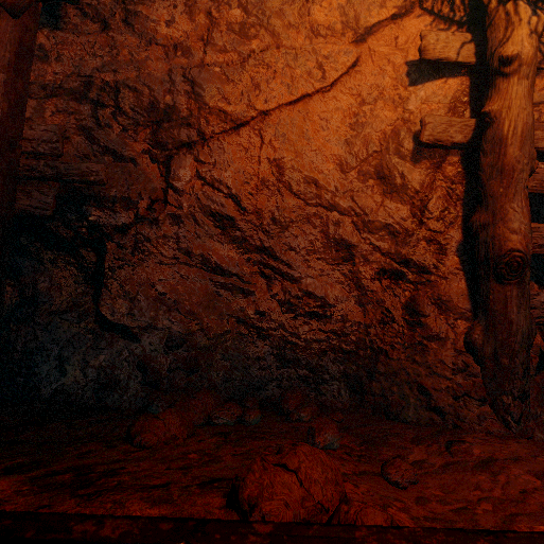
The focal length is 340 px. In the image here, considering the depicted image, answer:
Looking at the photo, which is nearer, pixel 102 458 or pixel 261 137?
pixel 102 458

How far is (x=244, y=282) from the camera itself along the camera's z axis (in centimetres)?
301

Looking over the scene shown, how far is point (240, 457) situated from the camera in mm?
1509

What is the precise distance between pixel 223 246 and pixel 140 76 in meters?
1.65

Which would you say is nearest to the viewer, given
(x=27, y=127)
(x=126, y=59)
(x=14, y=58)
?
(x=14, y=58)

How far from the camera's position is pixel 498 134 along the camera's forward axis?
90.6 inches

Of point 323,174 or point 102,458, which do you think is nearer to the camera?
point 102,458

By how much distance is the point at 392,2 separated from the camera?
303 centimetres

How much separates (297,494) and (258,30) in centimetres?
346

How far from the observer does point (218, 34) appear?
3.06m

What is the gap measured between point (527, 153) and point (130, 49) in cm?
327

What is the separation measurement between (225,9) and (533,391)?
3.93m

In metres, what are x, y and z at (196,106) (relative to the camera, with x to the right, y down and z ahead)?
(-0.64, -1.41, 2.96)

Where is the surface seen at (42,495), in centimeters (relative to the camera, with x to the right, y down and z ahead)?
(-69, 68, 105)

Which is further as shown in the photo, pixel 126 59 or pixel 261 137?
pixel 126 59

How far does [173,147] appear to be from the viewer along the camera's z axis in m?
2.95

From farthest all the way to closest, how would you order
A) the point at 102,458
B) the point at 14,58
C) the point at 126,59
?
1. the point at 126,59
2. the point at 14,58
3. the point at 102,458

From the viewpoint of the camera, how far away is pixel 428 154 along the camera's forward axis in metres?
2.74

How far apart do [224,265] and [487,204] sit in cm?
208

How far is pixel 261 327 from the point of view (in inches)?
117

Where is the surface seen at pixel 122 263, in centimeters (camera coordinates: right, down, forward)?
(-123, -7, 285)

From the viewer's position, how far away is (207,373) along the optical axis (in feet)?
8.99

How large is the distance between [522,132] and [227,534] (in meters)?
2.78
